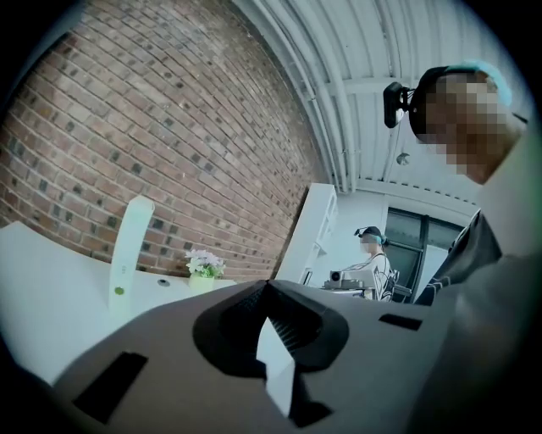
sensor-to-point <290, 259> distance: 1.26 m.
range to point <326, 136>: 1.37 m.
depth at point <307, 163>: 1.43 m.
